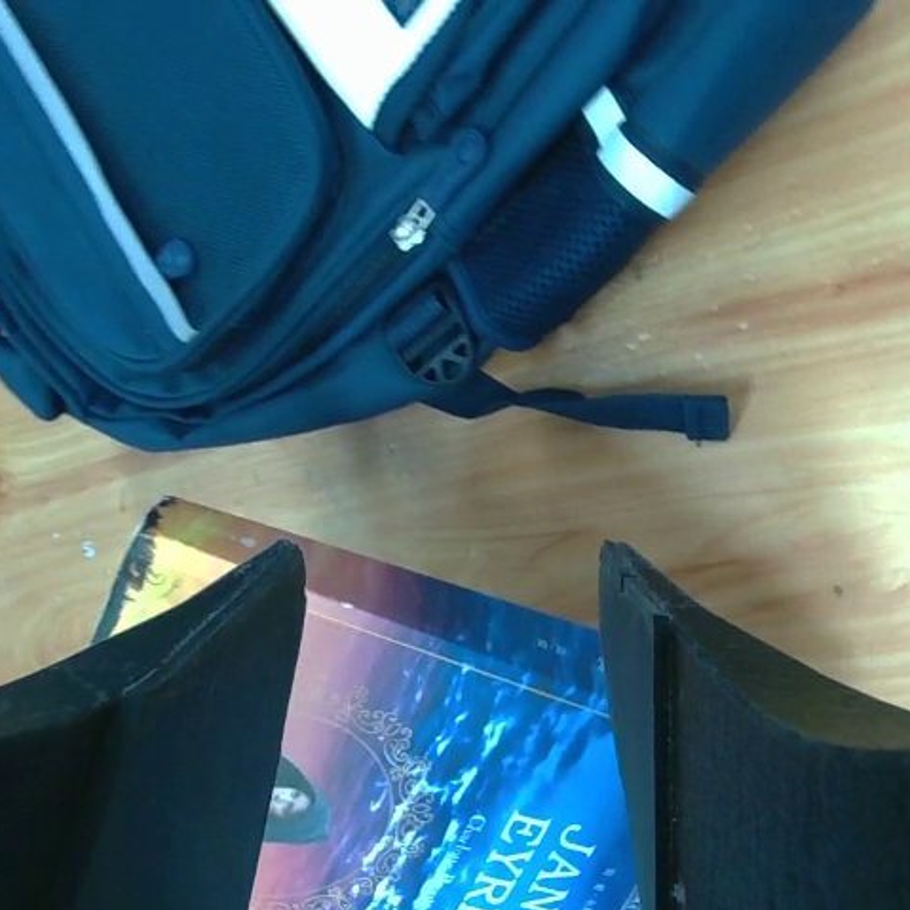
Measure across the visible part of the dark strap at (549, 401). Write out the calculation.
Real span: about 10.8 cm
Edges: (442, 391), (728, 419)
Span in pixels = sqrt((728 - 442)^2 + (419 - 391)^2) = 287 px
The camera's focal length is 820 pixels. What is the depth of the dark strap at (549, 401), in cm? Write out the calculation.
Distance from the camera = focal length * real span / span in pixels = 820 * 10.8 / 287 = 30.9 cm
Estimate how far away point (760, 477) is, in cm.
29.8
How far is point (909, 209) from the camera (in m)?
0.264
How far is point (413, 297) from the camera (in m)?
0.308
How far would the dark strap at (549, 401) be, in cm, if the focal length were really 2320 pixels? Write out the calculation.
Distance from the camera = focal length * real span / span in pixels = 2320 * 10.8 / 287 = 87.3 cm
